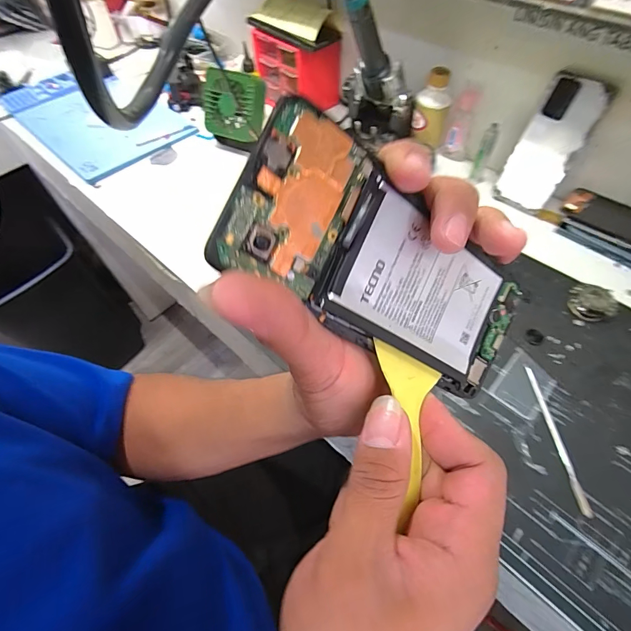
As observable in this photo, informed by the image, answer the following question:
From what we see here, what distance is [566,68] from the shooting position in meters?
0.448

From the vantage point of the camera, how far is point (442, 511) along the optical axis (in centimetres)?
14.9

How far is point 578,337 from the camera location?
410mm

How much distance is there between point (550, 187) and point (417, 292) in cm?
45.8

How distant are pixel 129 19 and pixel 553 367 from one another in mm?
1087

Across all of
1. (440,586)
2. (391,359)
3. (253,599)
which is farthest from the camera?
(253,599)

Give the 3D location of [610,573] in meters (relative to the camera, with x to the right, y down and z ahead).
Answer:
(0.238, 0.209, 0.288)

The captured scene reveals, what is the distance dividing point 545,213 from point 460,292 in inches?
17.68

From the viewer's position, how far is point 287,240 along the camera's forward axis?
0.457 ft

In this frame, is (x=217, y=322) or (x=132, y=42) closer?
(x=217, y=322)

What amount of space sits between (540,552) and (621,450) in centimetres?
12.9

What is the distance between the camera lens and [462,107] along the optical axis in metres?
0.543

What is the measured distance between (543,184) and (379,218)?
18.48 inches

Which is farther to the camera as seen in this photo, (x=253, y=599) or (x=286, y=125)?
(x=253, y=599)

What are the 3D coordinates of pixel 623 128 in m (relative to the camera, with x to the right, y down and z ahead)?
(0.378, -0.229, 0.449)

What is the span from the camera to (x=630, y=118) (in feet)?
1.442

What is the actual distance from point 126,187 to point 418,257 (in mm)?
616

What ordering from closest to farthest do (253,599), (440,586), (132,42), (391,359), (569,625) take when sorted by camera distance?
(440,586) → (391,359) → (569,625) → (253,599) → (132,42)

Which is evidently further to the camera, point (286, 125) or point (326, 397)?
point (326, 397)

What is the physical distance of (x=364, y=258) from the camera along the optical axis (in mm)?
151

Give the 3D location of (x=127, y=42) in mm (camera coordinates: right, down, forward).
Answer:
(-440, -637, 872)

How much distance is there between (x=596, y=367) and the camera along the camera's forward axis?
38.9cm

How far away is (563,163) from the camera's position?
0.475 meters
